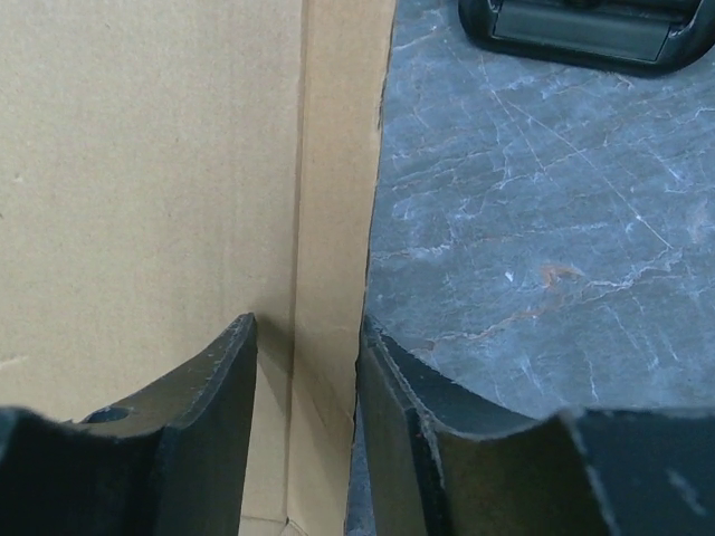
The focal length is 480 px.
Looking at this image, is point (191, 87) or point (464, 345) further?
point (464, 345)

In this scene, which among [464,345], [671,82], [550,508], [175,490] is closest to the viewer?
[550,508]

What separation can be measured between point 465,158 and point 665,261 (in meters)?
0.106

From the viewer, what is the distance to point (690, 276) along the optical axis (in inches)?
9.25

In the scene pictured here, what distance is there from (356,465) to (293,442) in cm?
5.1

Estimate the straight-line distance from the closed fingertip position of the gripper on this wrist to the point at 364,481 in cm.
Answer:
8.6

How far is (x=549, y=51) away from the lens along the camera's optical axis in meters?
0.294

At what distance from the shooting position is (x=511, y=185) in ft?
0.852

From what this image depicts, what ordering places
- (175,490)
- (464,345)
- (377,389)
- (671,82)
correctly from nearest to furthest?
(175,490), (377,389), (464,345), (671,82)

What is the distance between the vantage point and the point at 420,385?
3.56 inches

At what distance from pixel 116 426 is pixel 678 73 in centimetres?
34.1

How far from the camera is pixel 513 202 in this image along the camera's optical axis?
10.04 inches

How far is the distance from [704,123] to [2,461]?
0.334m

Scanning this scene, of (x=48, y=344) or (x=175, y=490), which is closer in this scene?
(x=175, y=490)

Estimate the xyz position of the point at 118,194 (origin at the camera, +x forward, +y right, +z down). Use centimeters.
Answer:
(13.3, -6.9, -2.1)

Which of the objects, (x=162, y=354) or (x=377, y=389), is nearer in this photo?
(x=377, y=389)

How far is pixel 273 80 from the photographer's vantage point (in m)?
0.120

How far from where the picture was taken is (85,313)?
147 millimetres

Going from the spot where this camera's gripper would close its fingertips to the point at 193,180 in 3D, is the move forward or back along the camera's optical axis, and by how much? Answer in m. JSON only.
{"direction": "back", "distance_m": 0.018}

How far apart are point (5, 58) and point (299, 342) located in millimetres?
113

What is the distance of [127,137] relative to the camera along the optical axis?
0.418ft

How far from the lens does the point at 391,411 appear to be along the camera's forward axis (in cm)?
8.6

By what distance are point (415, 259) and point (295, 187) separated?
0.122 metres

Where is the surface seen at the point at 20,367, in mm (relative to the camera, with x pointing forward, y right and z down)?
(155, -116, 35)

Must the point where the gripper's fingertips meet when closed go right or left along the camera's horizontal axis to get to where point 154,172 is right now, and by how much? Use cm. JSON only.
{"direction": "left", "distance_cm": 4.1}

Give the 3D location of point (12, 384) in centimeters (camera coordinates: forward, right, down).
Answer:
(15.8, -12.2, 4.1)

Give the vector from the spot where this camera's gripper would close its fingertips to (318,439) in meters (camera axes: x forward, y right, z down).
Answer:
(0.005, 0.004, 0.038)
